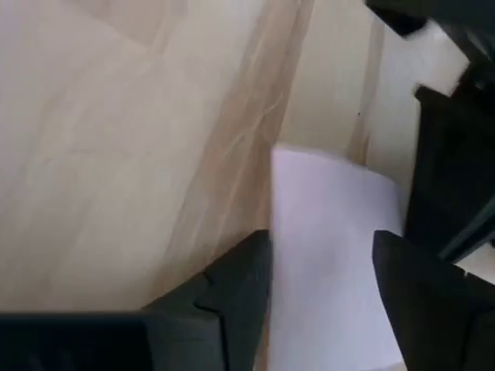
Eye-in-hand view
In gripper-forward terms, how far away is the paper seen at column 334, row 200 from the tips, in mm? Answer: 9 millimeters
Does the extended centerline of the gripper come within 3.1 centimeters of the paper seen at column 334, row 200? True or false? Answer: true
